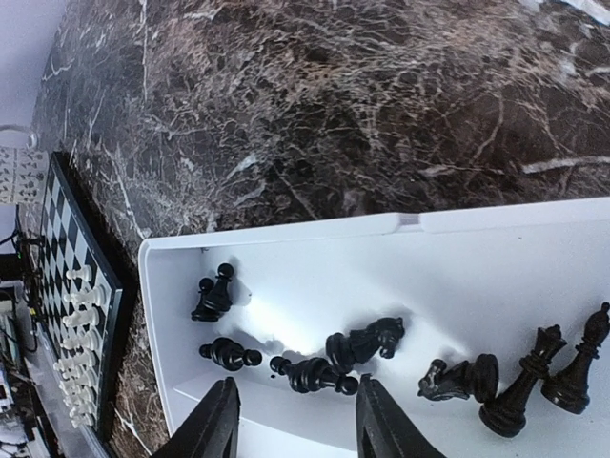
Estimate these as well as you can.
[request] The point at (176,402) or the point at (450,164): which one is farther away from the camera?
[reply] the point at (176,402)
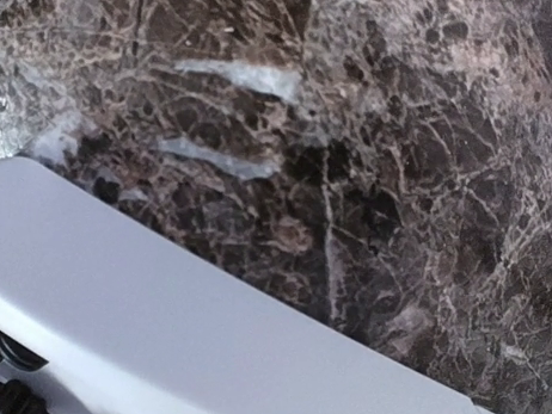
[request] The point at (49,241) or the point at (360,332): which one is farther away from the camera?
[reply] the point at (360,332)
